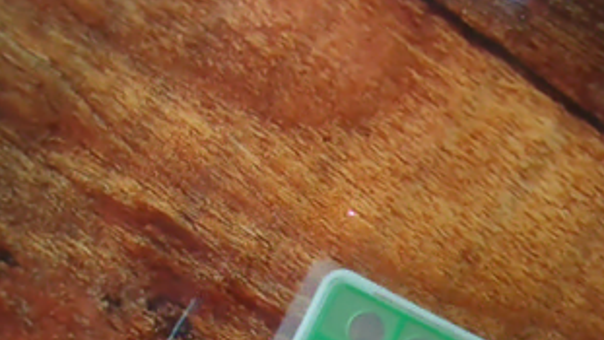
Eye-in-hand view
What's the depth of the spot at x=82, y=214 in this frame?
a) 85.7 centimetres b) 182.5 centimetres c) 40.3 centimetres
c
does the spot at x=284, y=96 sit further than 20 centimetres away from the lens
a) Yes b) No
a
Let me check the distance from the spot at x=251, y=80 to the spot at x=284, y=247.
a) 21.6 centimetres b) 35.7 centimetres c) 7.9 centimetres d) 13.1 centimetres
c
What's the camera's distance to the spot at x=230, y=292?
a) 11.8 centimetres b) 40.4 centimetres c) 6.4 centimetres d) 21.9 centimetres
b
